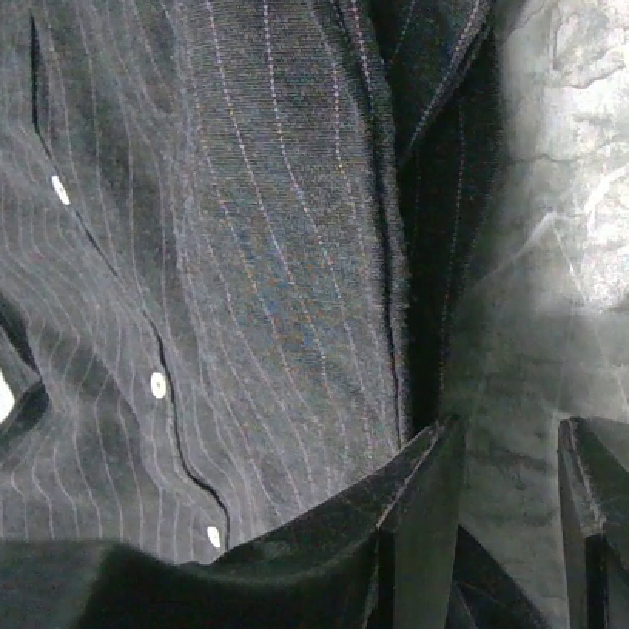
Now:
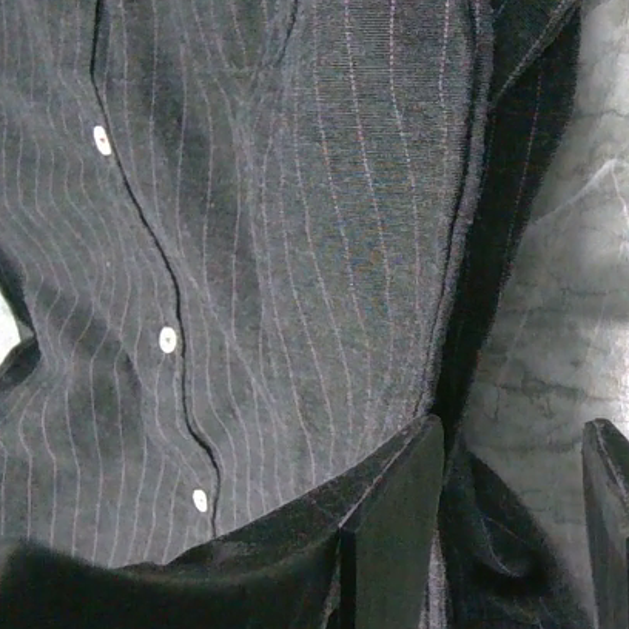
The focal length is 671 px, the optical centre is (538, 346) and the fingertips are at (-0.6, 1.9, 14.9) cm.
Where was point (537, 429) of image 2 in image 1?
[510, 499]
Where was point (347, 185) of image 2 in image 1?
[261, 263]
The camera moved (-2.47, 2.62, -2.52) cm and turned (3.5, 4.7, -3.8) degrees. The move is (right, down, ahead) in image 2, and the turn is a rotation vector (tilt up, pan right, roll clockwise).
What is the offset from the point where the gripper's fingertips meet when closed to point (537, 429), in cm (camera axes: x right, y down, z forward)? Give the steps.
Same point in image 1: (510, 499)
Lens distortion: small
Corrected for the turn = (510, 499) rotated by (-3.5, -4.7, 3.8) degrees = (442, 540)
Disparity in y = 540 - 429 = 111 px
Pixels from centre = 540 - 346 = 194 px
Depth = (focal length · move down - pixels from centre · move ahead) / disparity = (671 · 2.62 - 194 · (-2.52)) / 111 = (1758.02 - (-488.88)) / 111 = 2246.9 / 111 = 20.2 cm
Right of the camera = (x - centre x) · depth / focal length = (537 - 538) · 20.2 / 671 = 0.0 cm
Down from the camera = (y - centre y) · depth / focal length = (429 - 346) · 20.2 / 671 = 2.5 cm
From the fingertips = (right, down, depth) - fingertips = (0.0, 2.5, 20.2) - (-0.6, 1.9, 14.9) = (0.6, 0.6, 5.3) cm
Between the fingers? no
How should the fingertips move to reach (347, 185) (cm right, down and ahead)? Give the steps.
Same point in image 1: (261, 263)
Lens distortion: small
Corrected for the turn = (261, 263) rotated by (-3.5, -4.7, 3.8) degrees = (201, 281)
Disparity in x = 201 - 347 = -146 px
Pixels from centre = 201 - 538 = -337 px
Depth = (focal length · move right - pixels from centre · move ahead) / disparity = (671 · (-2.47) - (-337) · (-2.52)) / (-146) = (-1657.37 - 849.24) / (-146) = -2506.61 / (-146) = 17.2 cm
Right of the camera = (x - centre x) · depth / focal length = (347 - 538) · 17.2 / 671 = -4.9 cm
Down from the camera = (y - centre y) · depth / focal length = (185 - 346) · 17.2 / 671 = -4.1 cm
From the fingertips = (right, down, depth) - fingertips = (-4.9, -4.1, 17.2) - (-0.6, 1.9, 14.9) = (-4.3, -6.0, 2.3) cm
Between the fingers? no
